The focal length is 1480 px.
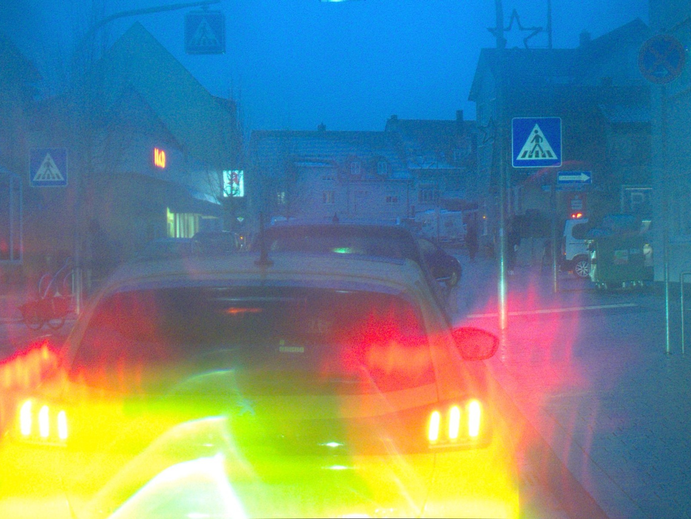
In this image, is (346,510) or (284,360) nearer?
(346,510)

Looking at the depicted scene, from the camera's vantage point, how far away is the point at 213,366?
4.48m

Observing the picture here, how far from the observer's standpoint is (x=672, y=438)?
10.5 meters

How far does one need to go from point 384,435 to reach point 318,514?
0.98 feet

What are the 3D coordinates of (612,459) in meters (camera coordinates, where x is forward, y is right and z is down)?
(9.83, 1.78, 1.32)

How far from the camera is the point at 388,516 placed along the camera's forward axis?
4285 mm

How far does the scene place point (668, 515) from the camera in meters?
7.81

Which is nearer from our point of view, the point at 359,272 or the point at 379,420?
the point at 379,420

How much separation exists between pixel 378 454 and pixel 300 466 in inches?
9.1

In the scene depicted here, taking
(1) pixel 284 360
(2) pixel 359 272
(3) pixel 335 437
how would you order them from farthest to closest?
(2) pixel 359 272
(1) pixel 284 360
(3) pixel 335 437

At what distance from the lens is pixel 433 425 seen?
438cm

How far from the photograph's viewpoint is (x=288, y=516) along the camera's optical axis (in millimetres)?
4263

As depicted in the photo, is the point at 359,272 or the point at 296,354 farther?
the point at 359,272

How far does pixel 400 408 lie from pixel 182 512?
70 centimetres

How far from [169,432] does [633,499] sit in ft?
15.2

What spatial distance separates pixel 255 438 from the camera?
426 centimetres

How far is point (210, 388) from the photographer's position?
442 cm

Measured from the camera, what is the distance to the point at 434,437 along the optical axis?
439cm

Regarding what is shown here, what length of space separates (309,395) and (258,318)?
1.54 feet

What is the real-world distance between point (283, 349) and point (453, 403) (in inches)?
23.1

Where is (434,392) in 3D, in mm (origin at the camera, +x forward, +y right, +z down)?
(4395, 264, 393)

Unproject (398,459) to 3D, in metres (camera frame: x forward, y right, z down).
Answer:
(4.28, 0.15, 0.57)

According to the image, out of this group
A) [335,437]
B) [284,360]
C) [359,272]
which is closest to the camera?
[335,437]
